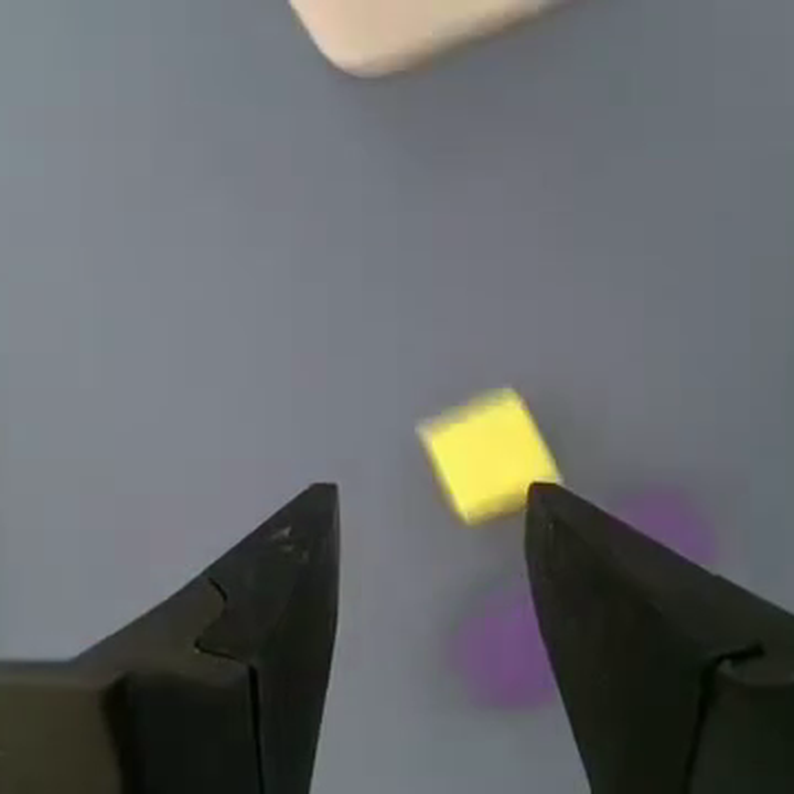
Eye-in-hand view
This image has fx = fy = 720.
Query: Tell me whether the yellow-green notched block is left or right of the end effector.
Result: right
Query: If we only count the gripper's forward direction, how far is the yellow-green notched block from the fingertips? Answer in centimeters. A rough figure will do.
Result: 9
